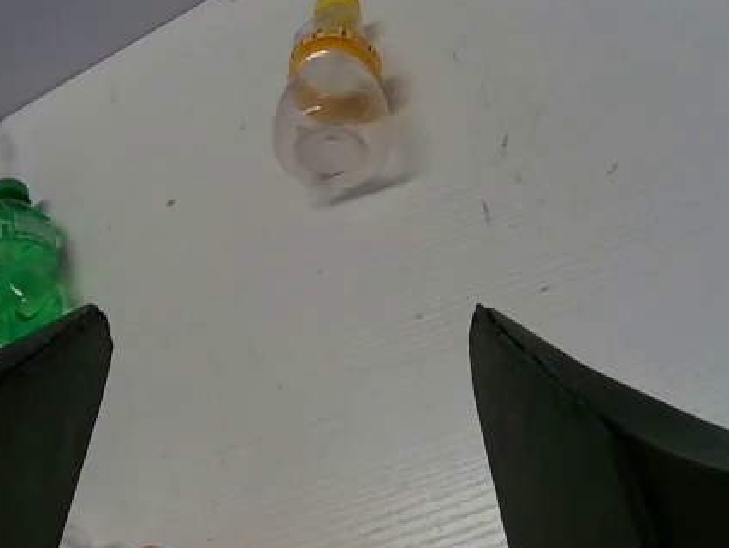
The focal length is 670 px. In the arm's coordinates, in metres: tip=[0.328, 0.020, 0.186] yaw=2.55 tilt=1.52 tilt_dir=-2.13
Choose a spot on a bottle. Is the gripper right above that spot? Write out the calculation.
Bottle: pixel (334, 127)
Going straight down, the gripper lands at: (502, 510)
Gap right in the image ≈ -0.050 m
Gap up in the image ≈ 0.199 m
Image right, in the arm's axes = (cos(yaw), sin(yaw)) = (cos(2.55), sin(2.55)) = (-0.830, 0.558)
Image up, in the arm's axes = (-sin(yaw), cos(yaw)) = (-0.558, -0.830)
Move = gap right · image right + gap up · image up = -0.050 · (-0.830, 0.558) + 0.199 · (-0.558, -0.830) = (-0.070, -0.193) m
Goal = tip + move = (0.328, 0.020) + (-0.070, -0.193) = (0.258, -0.173) m
Distance to move = √((-0.070)² + (-0.193)²) = 0.205 m
Lined up (within 0.02 m)? 0.205 ≥ 0.02, so no
